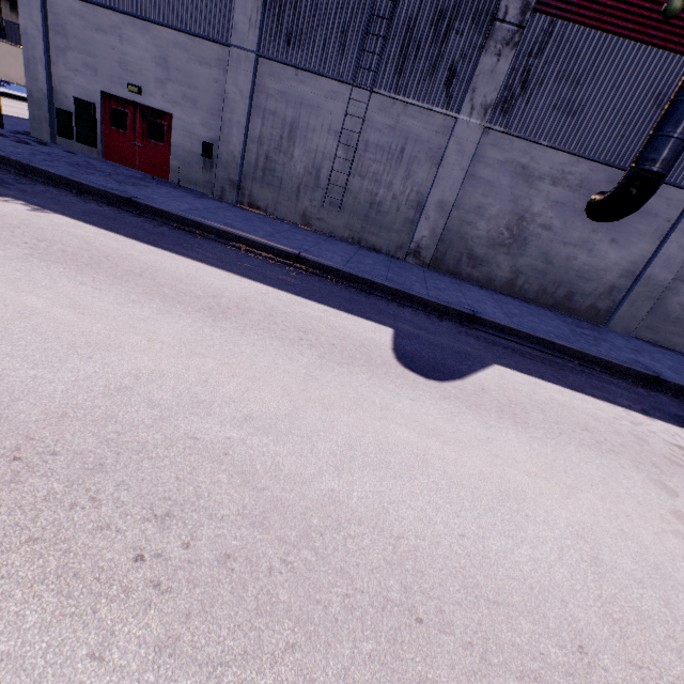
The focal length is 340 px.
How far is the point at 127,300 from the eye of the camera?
5.12 metres

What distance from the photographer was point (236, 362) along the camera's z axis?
4.52 m

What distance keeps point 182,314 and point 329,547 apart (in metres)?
4.01

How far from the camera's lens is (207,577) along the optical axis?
2.26 meters

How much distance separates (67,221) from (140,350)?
5.35 meters

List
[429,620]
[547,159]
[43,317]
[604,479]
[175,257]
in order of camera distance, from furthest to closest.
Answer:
[547,159]
[175,257]
[604,479]
[43,317]
[429,620]

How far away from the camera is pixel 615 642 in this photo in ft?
8.73

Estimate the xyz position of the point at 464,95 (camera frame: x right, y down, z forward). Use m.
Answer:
(3.97, -8.00, 11.10)

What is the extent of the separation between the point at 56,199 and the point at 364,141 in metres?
9.39

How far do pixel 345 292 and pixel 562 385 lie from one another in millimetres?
5197

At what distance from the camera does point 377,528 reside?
2.95 m

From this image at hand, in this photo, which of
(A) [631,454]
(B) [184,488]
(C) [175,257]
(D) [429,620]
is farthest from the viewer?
(C) [175,257]

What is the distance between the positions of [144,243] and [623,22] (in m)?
14.4

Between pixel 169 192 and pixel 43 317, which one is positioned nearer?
pixel 43 317

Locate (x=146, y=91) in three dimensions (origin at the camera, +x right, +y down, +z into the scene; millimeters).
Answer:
(-7249, -9315, 12711)

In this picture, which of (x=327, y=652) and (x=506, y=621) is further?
(x=506, y=621)

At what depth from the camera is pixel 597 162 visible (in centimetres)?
1114

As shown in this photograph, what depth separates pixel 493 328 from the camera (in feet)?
30.1

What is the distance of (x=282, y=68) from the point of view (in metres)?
11.7

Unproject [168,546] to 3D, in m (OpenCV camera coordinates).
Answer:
(-1.20, 1.41, 2.36)

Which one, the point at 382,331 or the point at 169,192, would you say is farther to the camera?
the point at 169,192

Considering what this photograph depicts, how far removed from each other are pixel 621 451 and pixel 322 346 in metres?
5.01

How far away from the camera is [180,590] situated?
2158 mm
